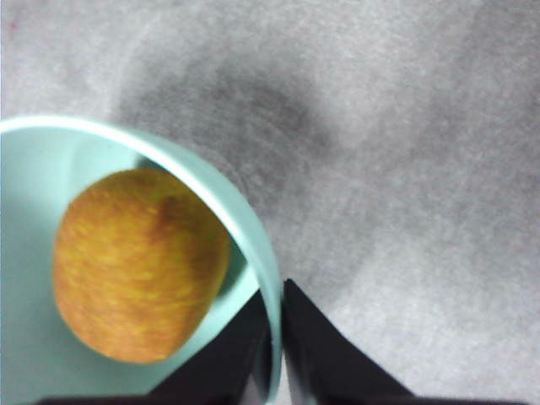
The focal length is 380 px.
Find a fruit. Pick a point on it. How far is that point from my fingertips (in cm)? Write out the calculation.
Where the fingertips would meet: pixel (279, 292), depth ≈ 12.3 cm
Fruit: pixel (141, 255), depth ≈ 11.0 cm
Forward = object depth - fingertip depth = 11.0 - 12.3 = -1.3 cm
Right of the fingertips ≈ -4.0 cm
Down from the fingertips ≈ -1.4 cm
Distance = √(forward² + right² + down²) = √((-1.3)² + (-4.0)² + (-1.4)²) = 4.4 cm
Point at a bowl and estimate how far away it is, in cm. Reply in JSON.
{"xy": [55, 156], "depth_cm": 12.4}
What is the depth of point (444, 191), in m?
0.131
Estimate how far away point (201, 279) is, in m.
0.120
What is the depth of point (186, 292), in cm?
11.7
